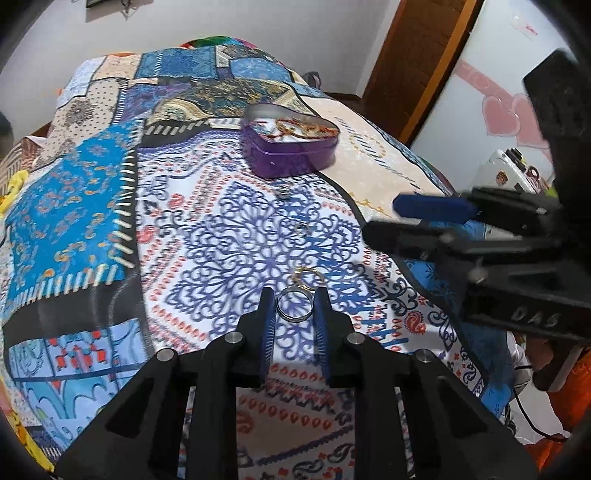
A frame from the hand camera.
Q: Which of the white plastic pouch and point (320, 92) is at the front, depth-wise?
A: Not in view.
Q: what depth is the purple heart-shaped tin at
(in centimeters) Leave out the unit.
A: 17.1
